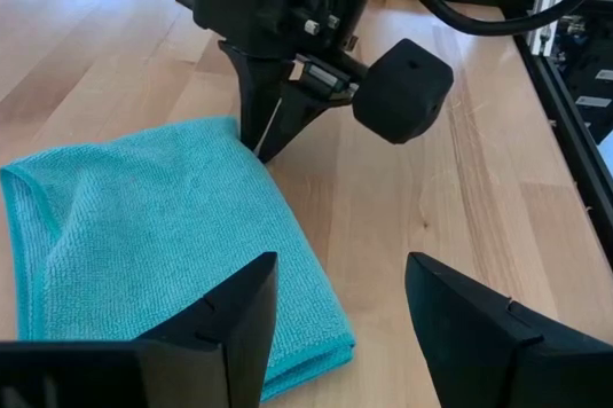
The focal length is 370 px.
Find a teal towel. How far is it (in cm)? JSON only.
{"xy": [147, 211], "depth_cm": 24.8}
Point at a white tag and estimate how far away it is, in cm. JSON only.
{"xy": [587, 101], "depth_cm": 53.1}
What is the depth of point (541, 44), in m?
0.40
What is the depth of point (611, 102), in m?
0.53
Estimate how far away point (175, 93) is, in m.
0.33
